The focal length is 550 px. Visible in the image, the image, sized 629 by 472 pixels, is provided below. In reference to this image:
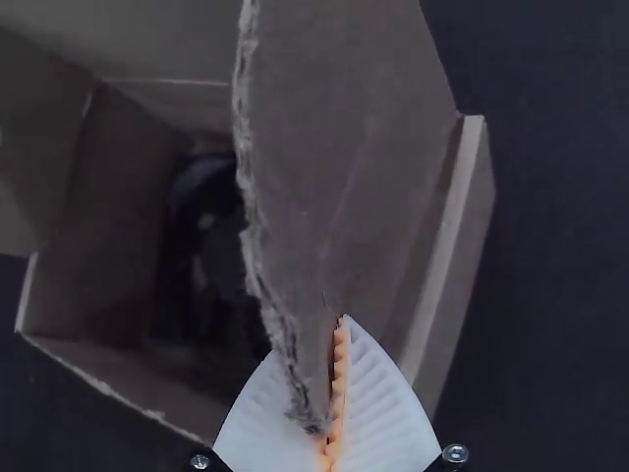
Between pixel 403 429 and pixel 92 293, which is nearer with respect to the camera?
pixel 403 429

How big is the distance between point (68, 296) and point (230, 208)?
9.5 centimetres

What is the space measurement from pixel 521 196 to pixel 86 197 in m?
0.206

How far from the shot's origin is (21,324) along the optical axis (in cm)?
21.1

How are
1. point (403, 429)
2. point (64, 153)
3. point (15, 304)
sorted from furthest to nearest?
point (15, 304) > point (64, 153) > point (403, 429)

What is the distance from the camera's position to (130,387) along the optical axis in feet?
0.658

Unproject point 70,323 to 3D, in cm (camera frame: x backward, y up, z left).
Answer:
(-23.7, -3.7, 12.3)

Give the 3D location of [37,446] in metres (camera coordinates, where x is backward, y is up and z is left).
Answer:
(-0.312, -0.143, 0.205)

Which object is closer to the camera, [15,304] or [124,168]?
[124,168]

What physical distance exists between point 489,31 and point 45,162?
0.237 meters

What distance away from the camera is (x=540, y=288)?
22.7 centimetres

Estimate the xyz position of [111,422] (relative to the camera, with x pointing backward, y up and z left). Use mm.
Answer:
(-291, -106, 128)

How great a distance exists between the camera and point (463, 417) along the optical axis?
22.6 cm

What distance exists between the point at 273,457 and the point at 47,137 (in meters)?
0.176

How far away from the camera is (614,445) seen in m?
0.196

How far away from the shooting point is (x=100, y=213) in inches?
9.69

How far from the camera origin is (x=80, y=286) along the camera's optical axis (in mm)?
242

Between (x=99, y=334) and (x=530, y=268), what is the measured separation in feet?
0.701

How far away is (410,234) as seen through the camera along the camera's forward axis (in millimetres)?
160

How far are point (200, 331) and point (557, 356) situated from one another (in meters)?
0.173

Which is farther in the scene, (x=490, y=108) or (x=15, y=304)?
(x=15, y=304)

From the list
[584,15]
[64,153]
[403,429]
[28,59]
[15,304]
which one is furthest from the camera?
[15,304]

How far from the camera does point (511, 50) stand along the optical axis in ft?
0.845
